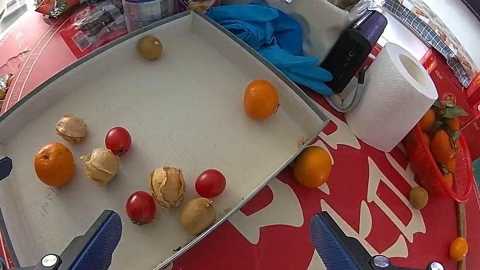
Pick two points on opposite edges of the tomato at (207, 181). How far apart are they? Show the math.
Real size ≈ 2.2 cm
Opposite edges: (200, 174), (220, 194)
Size in the image = √((220 − 200)² + (194 − 174)²) = 28 px
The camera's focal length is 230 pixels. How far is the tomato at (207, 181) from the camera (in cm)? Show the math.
Depth = focal length × real size ÷ size in the image = 230 × 2.2 ÷ 28 = 18.1 cm
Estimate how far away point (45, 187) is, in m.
0.166
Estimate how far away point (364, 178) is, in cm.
20.5
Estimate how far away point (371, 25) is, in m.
0.200
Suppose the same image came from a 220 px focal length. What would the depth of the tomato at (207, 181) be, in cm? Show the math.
Depth = focal length × real size ÷ size in the image = 220 × 2.2 ÷ 28 = 17.3 cm
